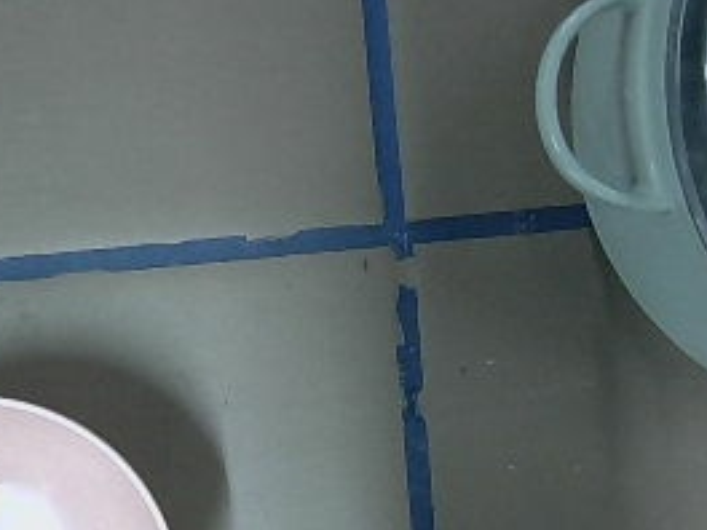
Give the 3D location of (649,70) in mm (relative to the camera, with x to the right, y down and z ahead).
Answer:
(91, -60, 399)

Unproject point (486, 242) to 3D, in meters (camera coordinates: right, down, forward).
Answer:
(0.055, -0.009, 0.522)

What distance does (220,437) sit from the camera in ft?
1.702

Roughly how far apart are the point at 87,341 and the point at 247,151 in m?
0.104

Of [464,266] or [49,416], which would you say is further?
[464,266]

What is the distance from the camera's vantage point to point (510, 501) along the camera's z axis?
0.526 metres

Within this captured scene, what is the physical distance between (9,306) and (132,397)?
6.4 centimetres

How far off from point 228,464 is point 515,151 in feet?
0.579

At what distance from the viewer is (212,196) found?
0.515 metres

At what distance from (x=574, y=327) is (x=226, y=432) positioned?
0.152 meters

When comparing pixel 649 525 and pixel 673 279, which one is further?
pixel 649 525

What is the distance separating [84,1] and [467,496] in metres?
0.260

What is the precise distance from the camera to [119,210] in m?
0.513

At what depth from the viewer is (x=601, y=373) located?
52.7cm

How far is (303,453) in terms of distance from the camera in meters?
0.521

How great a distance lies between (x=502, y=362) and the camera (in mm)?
524

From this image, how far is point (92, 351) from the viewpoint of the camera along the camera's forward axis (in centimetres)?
51.5

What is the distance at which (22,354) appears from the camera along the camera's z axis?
51.3cm

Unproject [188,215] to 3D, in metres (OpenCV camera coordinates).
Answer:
(-0.068, -0.020, 0.515)

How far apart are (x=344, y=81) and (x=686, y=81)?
0.162m

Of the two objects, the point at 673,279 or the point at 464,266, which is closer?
the point at 673,279
